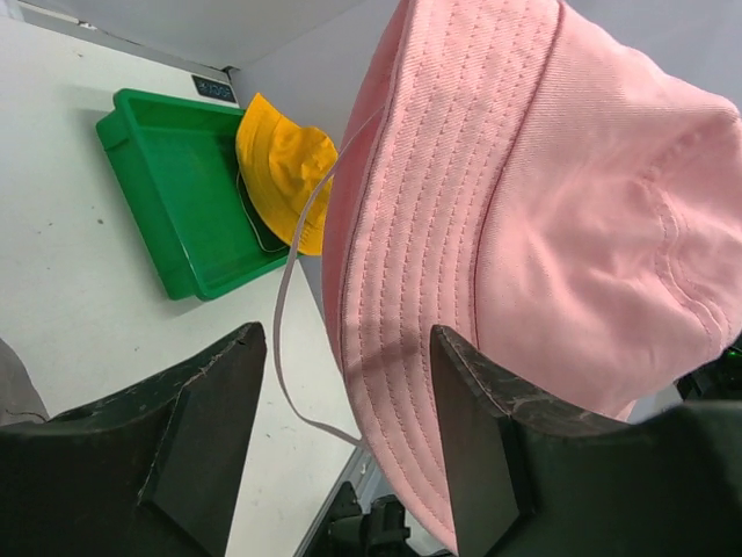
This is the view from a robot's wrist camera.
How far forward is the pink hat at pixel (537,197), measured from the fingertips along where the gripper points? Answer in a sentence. The approach-axis offset between the TCP and the pink hat at pixel (537,197) is 4.9 cm.
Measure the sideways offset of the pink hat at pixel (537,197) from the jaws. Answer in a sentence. Lining my fingers up with the pink hat at pixel (537,197) takes a sideways move of 6.9 cm right.
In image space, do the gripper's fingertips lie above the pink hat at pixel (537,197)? No.
